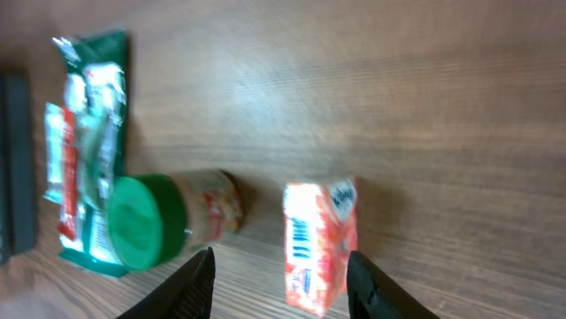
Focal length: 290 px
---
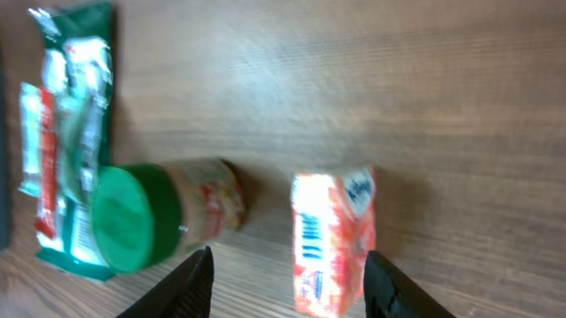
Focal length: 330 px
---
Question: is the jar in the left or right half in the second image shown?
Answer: left

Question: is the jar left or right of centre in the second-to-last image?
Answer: left

